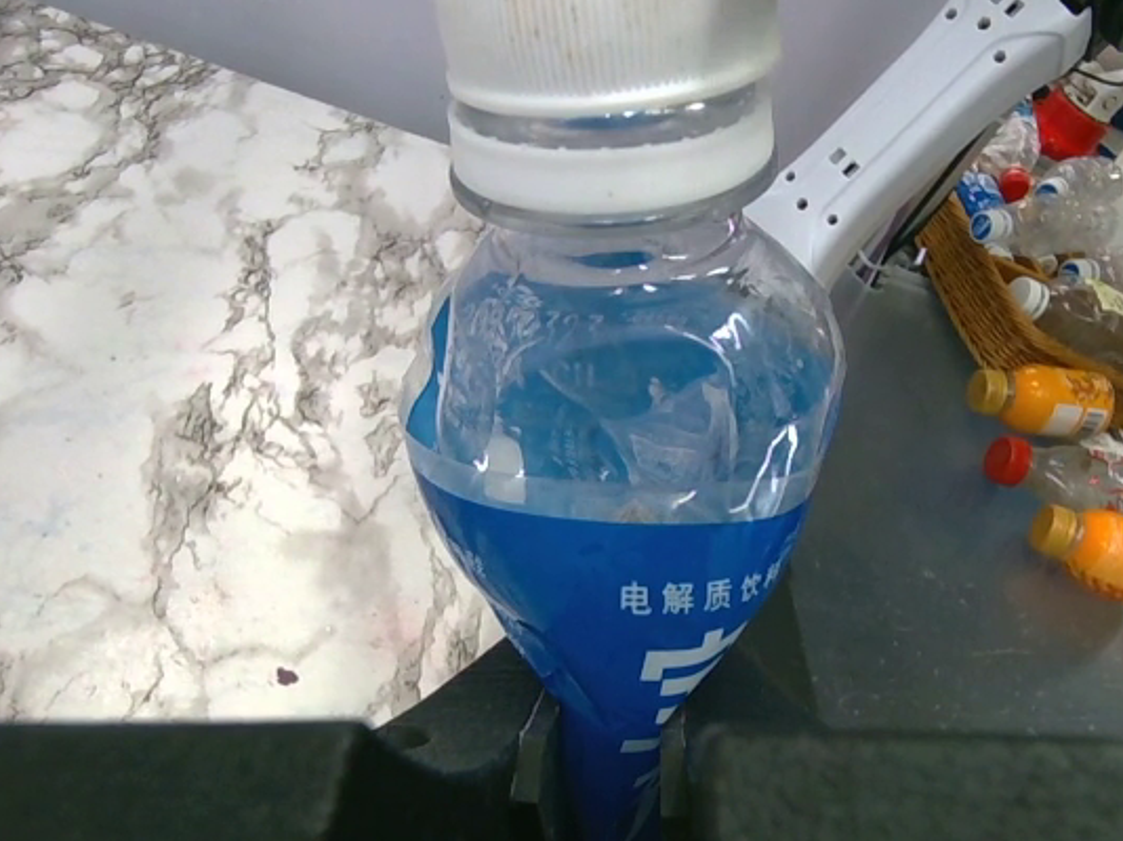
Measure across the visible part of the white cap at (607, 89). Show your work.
Real span: about 2.6 cm
Edges: (451, 89), (741, 89)
Span in pixels = 741 - 451 = 290 px
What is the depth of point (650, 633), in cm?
7.8
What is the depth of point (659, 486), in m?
0.076
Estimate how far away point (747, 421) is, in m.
0.079
